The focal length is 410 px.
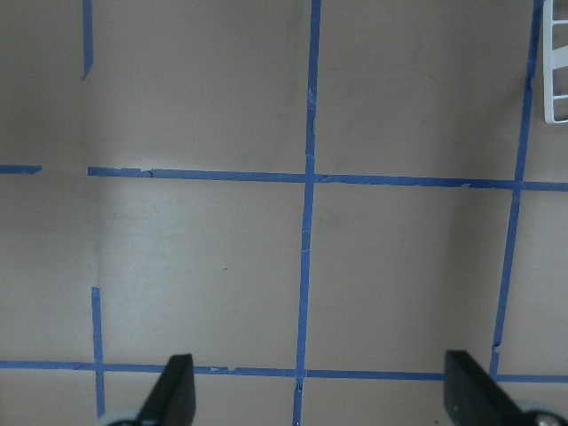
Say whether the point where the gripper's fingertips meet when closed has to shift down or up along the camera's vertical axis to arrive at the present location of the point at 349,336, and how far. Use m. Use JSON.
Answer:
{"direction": "down", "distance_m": 0.093}

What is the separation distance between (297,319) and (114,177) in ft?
0.885

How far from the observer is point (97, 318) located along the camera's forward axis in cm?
49.4

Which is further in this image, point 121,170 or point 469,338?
point 469,338

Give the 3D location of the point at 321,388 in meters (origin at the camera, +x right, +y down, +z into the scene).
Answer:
(0.045, 0.218, 0.512)

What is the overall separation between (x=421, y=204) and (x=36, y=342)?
0.488 m

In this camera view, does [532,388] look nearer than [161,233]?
No

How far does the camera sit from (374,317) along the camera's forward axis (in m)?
0.497

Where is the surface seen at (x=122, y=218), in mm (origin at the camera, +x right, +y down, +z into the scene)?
(-188, 7, 475)

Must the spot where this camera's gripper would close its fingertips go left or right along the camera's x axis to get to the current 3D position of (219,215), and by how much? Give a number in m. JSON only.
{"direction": "left", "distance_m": 0.088}

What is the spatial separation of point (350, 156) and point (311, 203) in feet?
0.224

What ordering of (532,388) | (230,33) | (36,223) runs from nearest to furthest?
(230,33), (36,223), (532,388)

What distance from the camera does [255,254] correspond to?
0.483 meters

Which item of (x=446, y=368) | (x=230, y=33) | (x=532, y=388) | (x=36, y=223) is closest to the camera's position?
(x=446, y=368)

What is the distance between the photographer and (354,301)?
1.620 feet

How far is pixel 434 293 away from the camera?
493 mm

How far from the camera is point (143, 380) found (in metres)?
0.508

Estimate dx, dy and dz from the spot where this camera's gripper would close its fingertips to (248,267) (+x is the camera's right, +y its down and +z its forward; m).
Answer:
(-0.056, 0.007, 0.326)

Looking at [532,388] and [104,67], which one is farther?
[532,388]

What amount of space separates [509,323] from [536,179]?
17.5 cm

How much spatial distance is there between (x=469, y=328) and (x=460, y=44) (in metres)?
0.329

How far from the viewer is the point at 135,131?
0.459m

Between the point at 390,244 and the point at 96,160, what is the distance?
350mm

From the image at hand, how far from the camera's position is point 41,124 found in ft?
1.498

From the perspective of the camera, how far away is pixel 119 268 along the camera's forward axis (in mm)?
485

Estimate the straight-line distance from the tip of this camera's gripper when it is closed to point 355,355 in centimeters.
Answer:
37.2

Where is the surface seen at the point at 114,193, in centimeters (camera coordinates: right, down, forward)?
(-19.5, -2.2, 47.0)
